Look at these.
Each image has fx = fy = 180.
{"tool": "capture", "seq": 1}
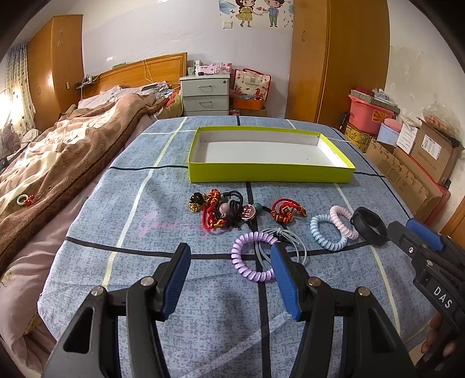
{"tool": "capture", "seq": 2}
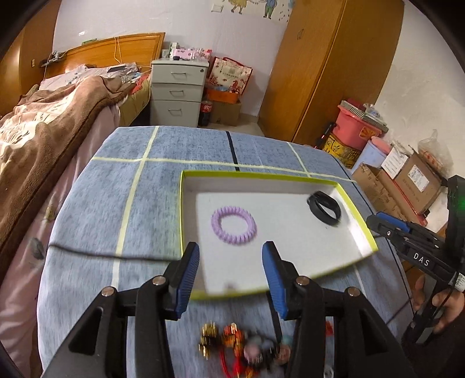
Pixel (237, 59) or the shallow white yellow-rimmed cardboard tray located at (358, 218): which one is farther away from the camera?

pixel (237, 59)

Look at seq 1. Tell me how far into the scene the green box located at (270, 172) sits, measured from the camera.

9.8 inches

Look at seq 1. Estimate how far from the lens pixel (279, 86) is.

60.7 inches

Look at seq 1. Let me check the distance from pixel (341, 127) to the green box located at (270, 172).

44.7 inches

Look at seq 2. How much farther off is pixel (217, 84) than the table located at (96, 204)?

44.2 inches

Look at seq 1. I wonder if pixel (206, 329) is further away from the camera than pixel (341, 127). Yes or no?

no

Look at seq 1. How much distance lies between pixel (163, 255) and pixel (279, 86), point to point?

76.5 inches

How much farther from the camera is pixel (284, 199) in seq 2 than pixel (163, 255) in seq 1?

3.9 inches

